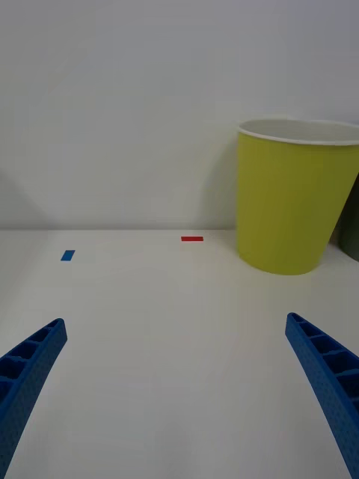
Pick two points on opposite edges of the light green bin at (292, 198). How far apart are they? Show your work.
True size ≈ 28.0 cm
Edges: (295, 275), (298, 121)
Size in the image = √((298 - 295)² + (275 - 121)²) = 154 px
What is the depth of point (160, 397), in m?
0.32
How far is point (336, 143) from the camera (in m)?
0.37
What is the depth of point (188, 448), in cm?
27.3
